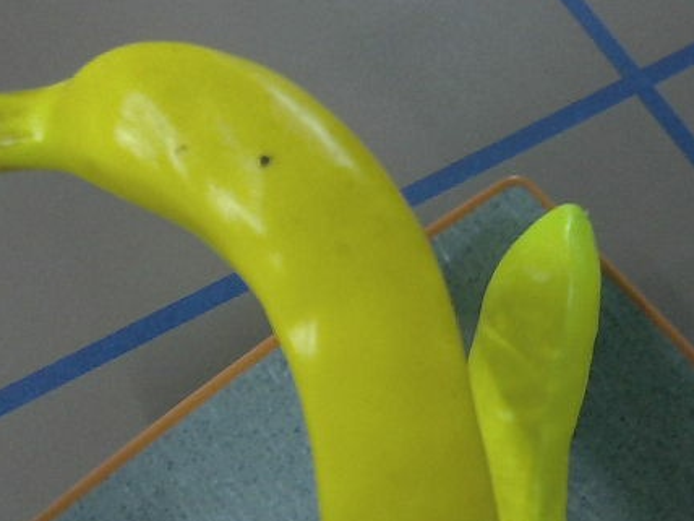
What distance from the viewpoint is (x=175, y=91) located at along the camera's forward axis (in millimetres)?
142

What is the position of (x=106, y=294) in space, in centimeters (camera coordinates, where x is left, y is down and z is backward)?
(9.9, 1.4, -31.2)

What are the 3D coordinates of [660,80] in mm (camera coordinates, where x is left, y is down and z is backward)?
(-147, -85, -351)

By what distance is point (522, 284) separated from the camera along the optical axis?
0.230m

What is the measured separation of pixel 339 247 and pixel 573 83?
0.835ft

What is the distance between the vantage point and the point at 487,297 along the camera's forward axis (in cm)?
24.1

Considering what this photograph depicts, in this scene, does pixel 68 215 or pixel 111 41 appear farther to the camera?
pixel 111 41

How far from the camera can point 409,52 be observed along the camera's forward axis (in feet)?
1.161

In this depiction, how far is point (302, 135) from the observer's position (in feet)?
0.453

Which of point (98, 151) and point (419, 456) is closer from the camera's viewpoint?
point (419, 456)

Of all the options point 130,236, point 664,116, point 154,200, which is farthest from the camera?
point 664,116

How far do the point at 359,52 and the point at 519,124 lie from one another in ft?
0.269

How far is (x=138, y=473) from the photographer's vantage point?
0.230 metres

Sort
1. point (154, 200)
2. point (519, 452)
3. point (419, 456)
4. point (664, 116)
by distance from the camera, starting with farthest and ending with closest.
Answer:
point (664, 116) → point (519, 452) → point (154, 200) → point (419, 456)

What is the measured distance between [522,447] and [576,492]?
0.036 m

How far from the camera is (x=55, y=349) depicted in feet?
0.998

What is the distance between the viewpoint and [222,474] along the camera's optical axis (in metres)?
0.237

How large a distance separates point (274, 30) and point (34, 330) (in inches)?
6.80

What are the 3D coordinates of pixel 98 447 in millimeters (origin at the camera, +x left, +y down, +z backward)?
(96, 72, -291)

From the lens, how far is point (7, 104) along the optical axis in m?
0.174

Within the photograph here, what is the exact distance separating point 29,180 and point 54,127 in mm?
186

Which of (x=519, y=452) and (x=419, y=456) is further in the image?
(x=519, y=452)

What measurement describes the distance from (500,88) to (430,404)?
0.250 metres
